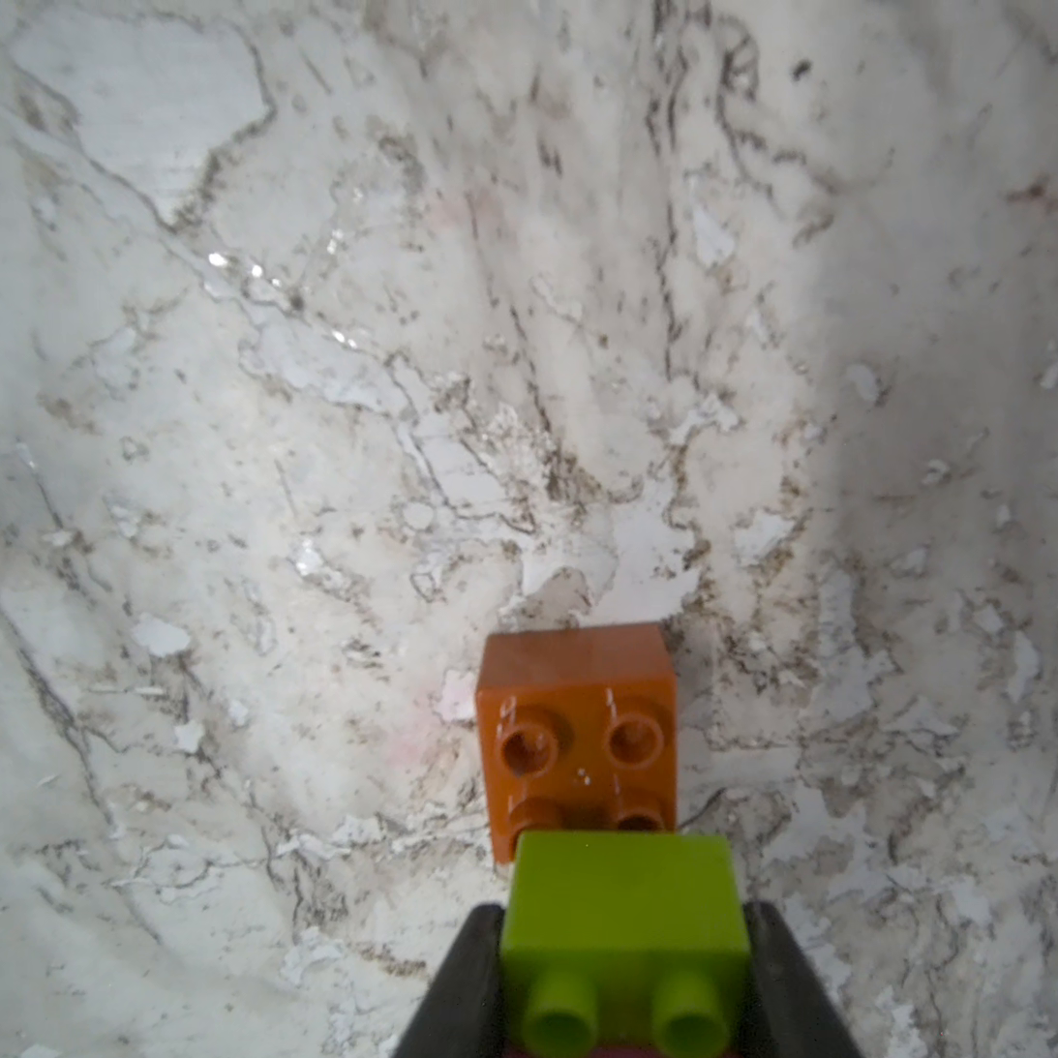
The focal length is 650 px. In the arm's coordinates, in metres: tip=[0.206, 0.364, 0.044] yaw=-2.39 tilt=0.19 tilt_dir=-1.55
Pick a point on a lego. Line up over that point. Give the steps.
Lego: at (573, 699)
Where the gripper would land: (611, 949)
Error right in the image ~ -0.004 m
Error up in the image ~ 0.030 m
Image right, in the arm's axes = (cos(yaw), sin(yaw)) = (cos(-2.39), sin(-2.39)) = (-0.731, -0.683)
Image up, in the arm's axes = (-sin(yaw), cos(yaw)) = (0.683, -0.731)
Move = error right * image right + error up * image up = -0.004 * (-0.731, -0.683) + 0.030 * (0.683, -0.731) = (0.023, -0.019) m
Goal = tip + move = (0.206, 0.364) + (0.023, -0.019) = (0.229, 0.345) m
Length of the move = sqrt(0.023**2 + (-0.019)**2) = 0.030 m
Lined up before moving (within 0.02 m)? 0.030 >= 0.02, so no
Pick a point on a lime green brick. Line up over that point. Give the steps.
Lime green brick: at (624, 946)
Where the gripper would land: (611, 949)
Error right in the image ~ 0.000 m
Error up in the image ~ 0.013 m
Image right, in the arm's axes = (cos(yaw), sin(yaw)) = (cos(-2.39), sin(-2.39)) = (-0.731, -0.683)
Image up, in the arm's axes = (-sin(yaw), cos(yaw)) = (0.683, -0.731)
Move = error right * image right + error up * image up = 0.000 * (-0.731, -0.683) + 0.013 * (0.683, -0.731) = (0.009, -0.010) m
Goal = tip + move = (0.206, 0.364) + (0.009, -0.010) = (0.215, 0.354) m
Length of the move = sqrt(0.009**2 + (-0.010)**2) = 0.013 m
Lined up before moving (within 0.02 m)? 0.013 < 0.02, so yes
